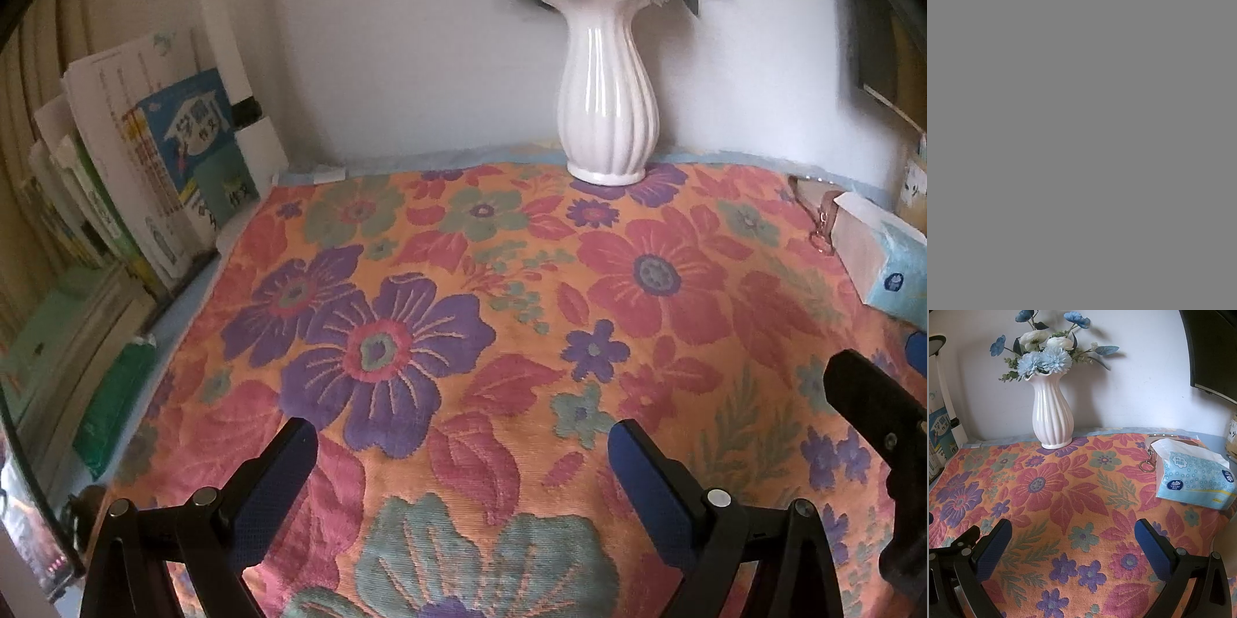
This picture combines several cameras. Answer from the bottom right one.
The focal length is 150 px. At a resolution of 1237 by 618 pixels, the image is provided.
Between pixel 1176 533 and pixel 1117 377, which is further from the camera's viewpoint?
pixel 1117 377

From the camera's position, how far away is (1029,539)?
14.4 centimetres

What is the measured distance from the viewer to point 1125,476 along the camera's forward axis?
22.5 cm

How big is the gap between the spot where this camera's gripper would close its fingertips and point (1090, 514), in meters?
0.051

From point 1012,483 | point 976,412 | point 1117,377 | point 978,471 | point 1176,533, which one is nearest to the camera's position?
point 1176,533

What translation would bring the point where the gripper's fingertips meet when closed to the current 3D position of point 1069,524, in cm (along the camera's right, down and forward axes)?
(-0.7, 2.2, 3.6)

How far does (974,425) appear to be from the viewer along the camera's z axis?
16.18 inches

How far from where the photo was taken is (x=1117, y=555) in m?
0.123

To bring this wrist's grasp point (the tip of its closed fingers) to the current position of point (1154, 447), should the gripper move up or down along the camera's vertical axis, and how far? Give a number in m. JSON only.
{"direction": "up", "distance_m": 0.076}

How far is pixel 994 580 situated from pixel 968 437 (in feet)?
1.664

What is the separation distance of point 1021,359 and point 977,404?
27.9 centimetres

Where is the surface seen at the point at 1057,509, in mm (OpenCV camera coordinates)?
(-34, 59, 181)

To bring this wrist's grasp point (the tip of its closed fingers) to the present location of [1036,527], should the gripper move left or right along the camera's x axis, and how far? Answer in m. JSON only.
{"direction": "left", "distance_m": 0.047}

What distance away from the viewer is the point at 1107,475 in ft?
0.756

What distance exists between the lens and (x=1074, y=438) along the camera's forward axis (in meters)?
0.357

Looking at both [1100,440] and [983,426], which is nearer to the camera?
[1100,440]

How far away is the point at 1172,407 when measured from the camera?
1.197 ft

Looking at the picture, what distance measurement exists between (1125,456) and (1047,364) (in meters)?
0.226

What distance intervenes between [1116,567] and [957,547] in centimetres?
13.6

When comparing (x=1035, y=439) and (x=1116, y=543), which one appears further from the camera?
(x=1035, y=439)

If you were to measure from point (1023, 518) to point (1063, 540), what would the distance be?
6.4 centimetres

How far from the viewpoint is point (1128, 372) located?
1.067 ft

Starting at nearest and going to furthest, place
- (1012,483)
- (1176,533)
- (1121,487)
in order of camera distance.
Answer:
(1176,533)
(1121,487)
(1012,483)

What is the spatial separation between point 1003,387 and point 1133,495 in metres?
0.442

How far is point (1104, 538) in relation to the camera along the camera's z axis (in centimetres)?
14.2

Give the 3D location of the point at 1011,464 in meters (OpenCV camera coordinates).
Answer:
(-0.150, -0.001, 0.286)

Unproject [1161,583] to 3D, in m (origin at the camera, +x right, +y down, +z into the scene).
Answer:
(0.080, 0.110, 0.089)
